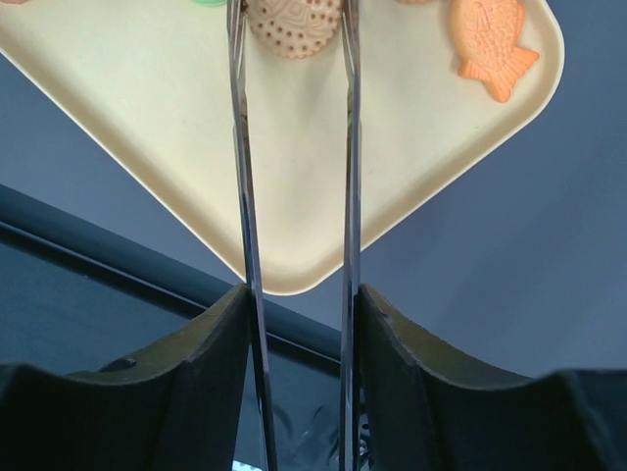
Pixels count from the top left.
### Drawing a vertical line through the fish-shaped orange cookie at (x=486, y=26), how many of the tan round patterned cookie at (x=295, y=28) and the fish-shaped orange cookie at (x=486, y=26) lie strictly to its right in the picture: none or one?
none

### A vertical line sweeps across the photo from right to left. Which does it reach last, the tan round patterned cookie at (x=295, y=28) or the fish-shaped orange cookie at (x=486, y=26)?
the tan round patterned cookie

